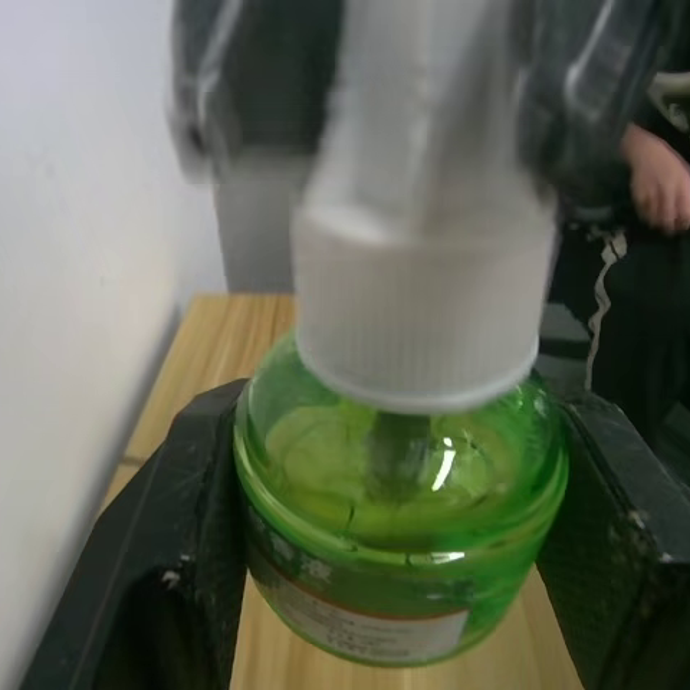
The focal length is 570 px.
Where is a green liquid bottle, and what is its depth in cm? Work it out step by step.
Pixel: (400, 525)
Opposite edges: (242, 485), (544, 537)
Span in the image = √((544 − 242)² + (537 − 485)²) = 306 px
Real span ≈ 3.6 cm
Depth = focal length × real span / span in the image = 570 × 3.6 / 306 = 6.7 cm
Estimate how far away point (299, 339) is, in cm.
6.2
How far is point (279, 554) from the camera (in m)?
0.066
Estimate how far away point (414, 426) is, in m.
0.061
